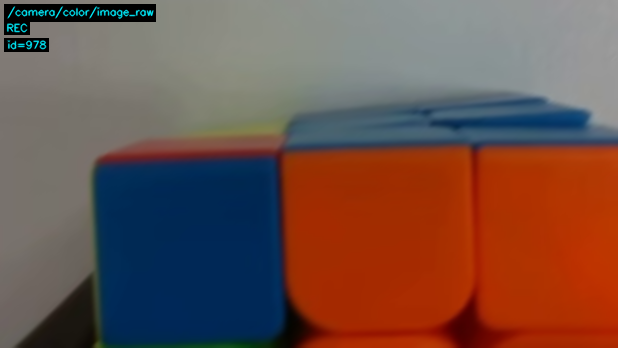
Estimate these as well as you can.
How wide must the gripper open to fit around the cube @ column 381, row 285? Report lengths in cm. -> 1.8 cm
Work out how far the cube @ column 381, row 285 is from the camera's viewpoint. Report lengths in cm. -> 8.5 cm
